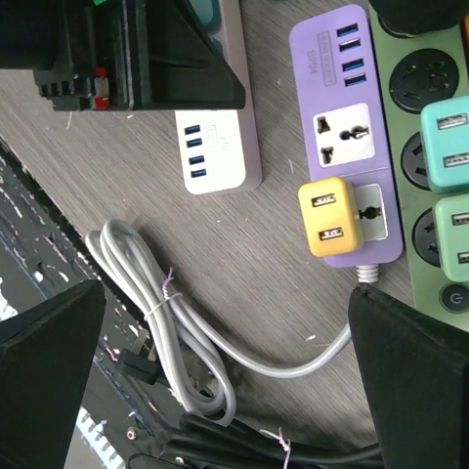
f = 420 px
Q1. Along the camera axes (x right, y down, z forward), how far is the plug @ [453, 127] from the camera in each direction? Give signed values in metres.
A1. (0.102, -0.051, 0.192)

